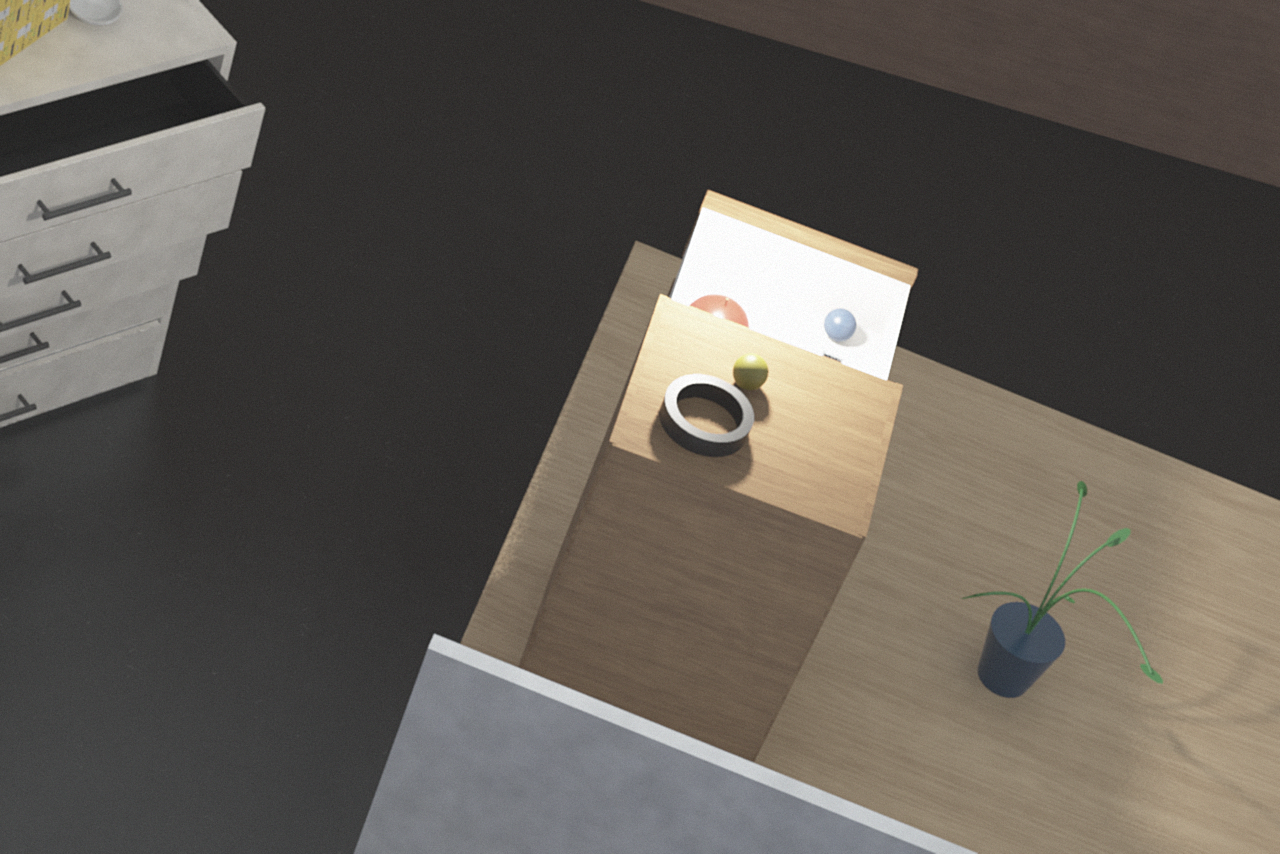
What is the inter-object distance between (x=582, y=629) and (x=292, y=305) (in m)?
1.917

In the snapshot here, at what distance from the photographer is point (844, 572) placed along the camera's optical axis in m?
3.232

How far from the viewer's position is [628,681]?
3.416 metres

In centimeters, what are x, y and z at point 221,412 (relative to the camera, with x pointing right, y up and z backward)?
(-68.4, 2.4, -494.6)

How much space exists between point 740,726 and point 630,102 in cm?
258.7

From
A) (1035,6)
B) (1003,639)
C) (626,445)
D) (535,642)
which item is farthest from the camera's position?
(1035,6)

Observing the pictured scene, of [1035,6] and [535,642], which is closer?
[535,642]

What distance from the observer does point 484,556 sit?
192.42 inches

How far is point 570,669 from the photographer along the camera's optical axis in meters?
3.424

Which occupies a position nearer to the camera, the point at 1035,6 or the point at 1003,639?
the point at 1003,639

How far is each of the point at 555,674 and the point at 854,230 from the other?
96.43 inches

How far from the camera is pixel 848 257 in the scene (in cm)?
354.8

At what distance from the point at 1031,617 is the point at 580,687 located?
59.2cm

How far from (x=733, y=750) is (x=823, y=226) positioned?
7.885 feet

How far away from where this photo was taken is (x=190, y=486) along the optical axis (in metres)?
4.814

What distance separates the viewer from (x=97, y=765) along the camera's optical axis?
438.6 centimetres

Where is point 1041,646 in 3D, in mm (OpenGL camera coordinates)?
(489, -267, -3685)

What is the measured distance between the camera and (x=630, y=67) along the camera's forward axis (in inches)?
232.19

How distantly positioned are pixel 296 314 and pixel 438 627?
2.295 ft

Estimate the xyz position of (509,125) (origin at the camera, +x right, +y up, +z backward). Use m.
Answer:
(-0.245, 0.565, -5.669)

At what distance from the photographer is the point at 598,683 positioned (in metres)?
3.429

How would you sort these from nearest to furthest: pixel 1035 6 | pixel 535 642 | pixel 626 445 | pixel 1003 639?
pixel 626 445
pixel 535 642
pixel 1003 639
pixel 1035 6

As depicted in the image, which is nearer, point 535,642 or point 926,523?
point 535,642
